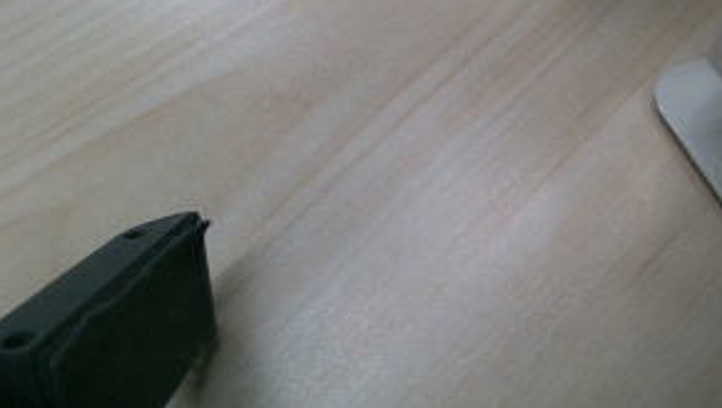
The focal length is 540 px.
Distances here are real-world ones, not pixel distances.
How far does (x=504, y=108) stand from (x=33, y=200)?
0.333 ft

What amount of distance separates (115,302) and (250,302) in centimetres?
4.0

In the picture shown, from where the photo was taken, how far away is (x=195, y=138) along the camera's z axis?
122 millimetres

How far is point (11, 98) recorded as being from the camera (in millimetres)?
131

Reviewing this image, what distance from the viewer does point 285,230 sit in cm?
11.1

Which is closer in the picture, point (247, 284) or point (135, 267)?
point (135, 267)

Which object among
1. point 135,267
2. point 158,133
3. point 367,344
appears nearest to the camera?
point 135,267

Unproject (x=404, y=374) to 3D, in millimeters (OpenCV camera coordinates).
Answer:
(8, 31, 97)

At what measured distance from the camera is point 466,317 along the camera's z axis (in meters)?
0.100

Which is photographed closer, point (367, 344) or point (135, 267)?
point (135, 267)

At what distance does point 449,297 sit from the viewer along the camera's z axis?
102 millimetres

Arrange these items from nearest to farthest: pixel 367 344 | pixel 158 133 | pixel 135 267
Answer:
pixel 135 267, pixel 367 344, pixel 158 133

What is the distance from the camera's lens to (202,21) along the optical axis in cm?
13.7

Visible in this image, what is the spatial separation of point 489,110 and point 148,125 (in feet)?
0.249

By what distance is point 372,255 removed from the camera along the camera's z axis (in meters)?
0.107

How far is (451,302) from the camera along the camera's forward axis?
102mm

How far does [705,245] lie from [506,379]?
1.95 inches

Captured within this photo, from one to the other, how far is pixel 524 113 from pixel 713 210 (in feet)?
0.146

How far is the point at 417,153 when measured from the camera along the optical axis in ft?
0.381

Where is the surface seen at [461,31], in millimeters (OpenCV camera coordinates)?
(25, -42, 130)

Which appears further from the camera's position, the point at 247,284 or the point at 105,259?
the point at 247,284

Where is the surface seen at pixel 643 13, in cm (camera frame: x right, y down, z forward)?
(7.1, -4.8, 12.8)

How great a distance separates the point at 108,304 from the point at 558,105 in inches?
3.82
